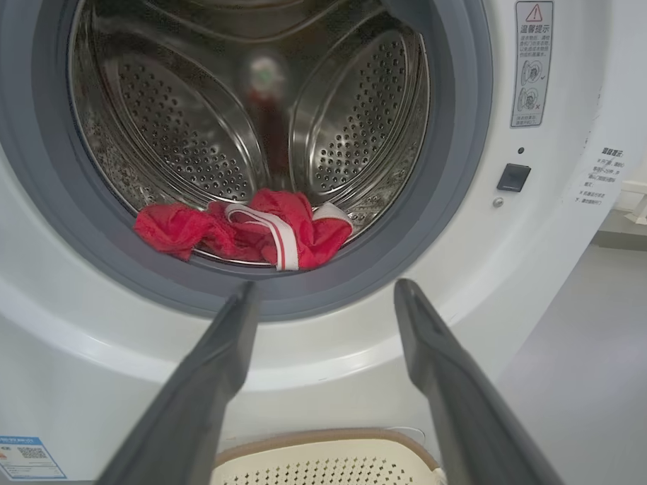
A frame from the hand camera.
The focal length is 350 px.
So how far away from us is the drum at 193,128 in this picture?
a) 59.6 cm
b) 41.5 cm
a
Tell me which of pixel 613,266 and pixel 599,66 is more distant from the lens.
a) pixel 599,66
b) pixel 613,266
b
How much larger is the depth of pixel 640,278 than that of pixel 575,244?
a) 43.7 cm
b) 21.6 cm
c) 10.7 cm
d) 88.4 cm
d
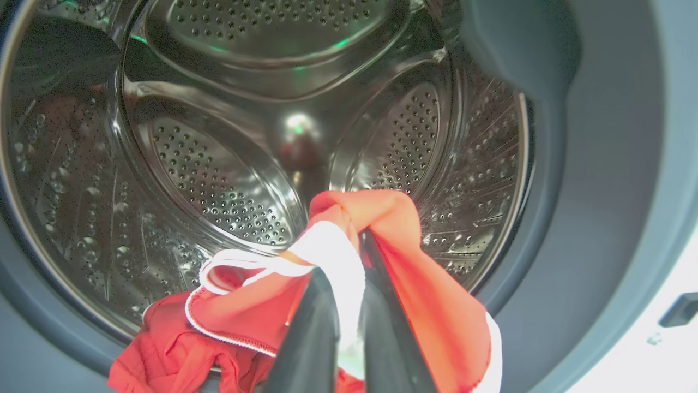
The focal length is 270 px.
So how far away from us is pixel 102,332 in this picture?
a) 97.2 cm
b) 57.0 cm
c) 19.6 cm
d) 33.4 cm
c
How much larger is the depth of pixel 86,302 than that of pixel 77,345?
a) 1.7 cm
b) 2.8 cm
b
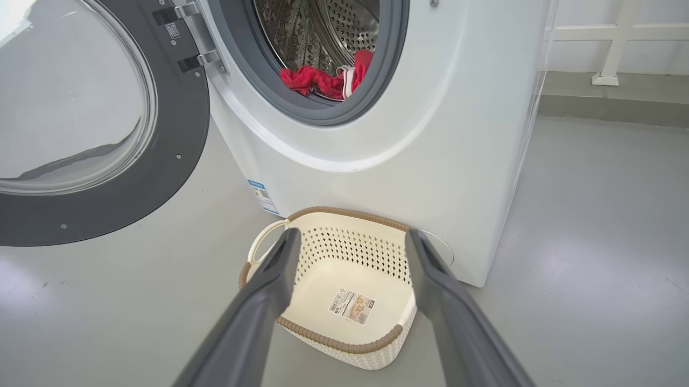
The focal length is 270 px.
So how far away from us is the grey gasket at 323,115 in this picture?
a) 71.5 cm
b) 44.1 cm
b
How much larger is the depth of the steel drum at 344,27 than that of the clothes at 315,80?
a) 21.7 cm
b) 42.4 cm
a
